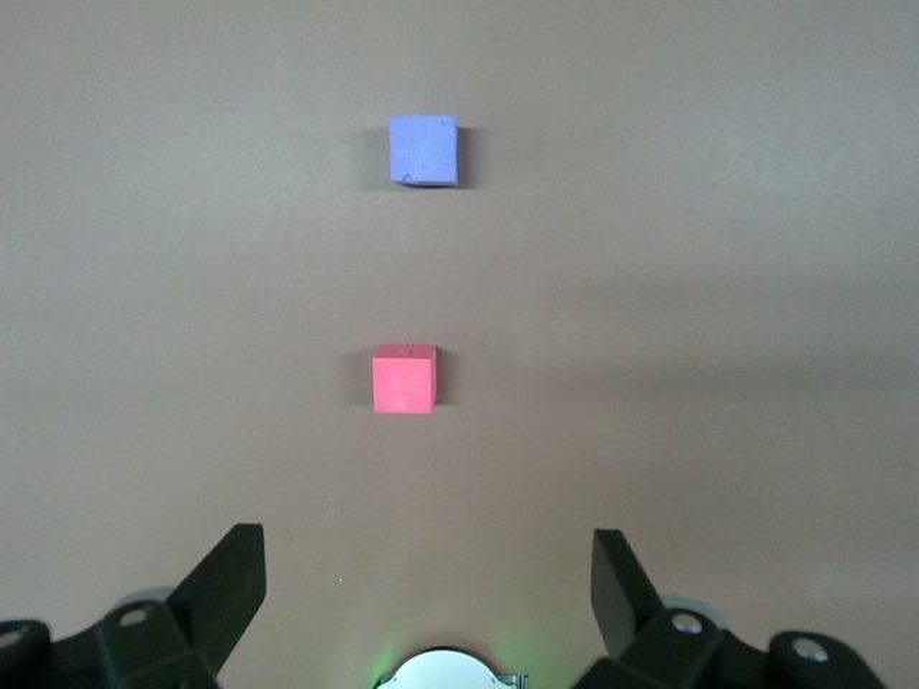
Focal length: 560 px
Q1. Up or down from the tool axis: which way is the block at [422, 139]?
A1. up

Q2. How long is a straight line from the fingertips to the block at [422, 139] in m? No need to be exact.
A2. 0.44

